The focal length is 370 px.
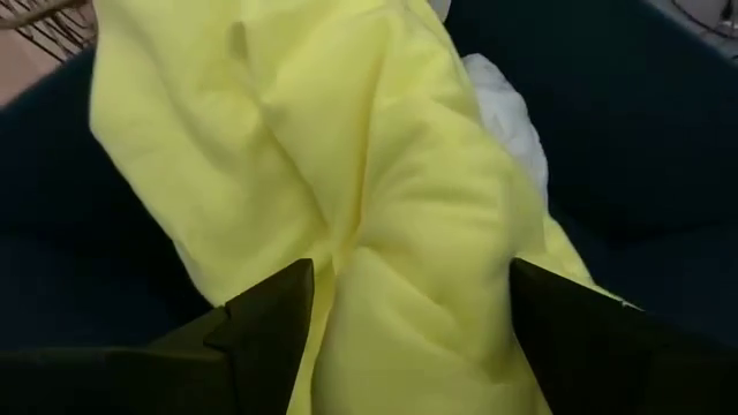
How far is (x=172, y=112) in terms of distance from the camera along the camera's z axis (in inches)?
5.04

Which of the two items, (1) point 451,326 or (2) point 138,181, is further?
(2) point 138,181

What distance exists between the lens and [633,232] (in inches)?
9.53

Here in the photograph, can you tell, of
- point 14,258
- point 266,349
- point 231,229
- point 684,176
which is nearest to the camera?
point 266,349

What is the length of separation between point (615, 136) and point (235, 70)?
0.205 meters

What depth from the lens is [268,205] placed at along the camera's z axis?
0.421 feet

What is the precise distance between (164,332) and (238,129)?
13.9cm

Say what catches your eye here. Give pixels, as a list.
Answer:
- white cloth (507, 115)

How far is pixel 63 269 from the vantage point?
0.557 ft

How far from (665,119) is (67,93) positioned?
0.275m

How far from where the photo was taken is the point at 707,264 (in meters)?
0.199

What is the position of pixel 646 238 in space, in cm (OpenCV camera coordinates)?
(17.8, 1.8, 23.8)

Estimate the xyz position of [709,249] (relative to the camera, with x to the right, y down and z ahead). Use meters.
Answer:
(0.185, 0.021, 0.202)

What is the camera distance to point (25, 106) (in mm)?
142

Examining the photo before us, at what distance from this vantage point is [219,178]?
0.128 m

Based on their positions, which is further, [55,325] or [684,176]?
[684,176]

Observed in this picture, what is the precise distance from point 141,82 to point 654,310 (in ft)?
0.870

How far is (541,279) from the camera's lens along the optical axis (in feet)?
0.287
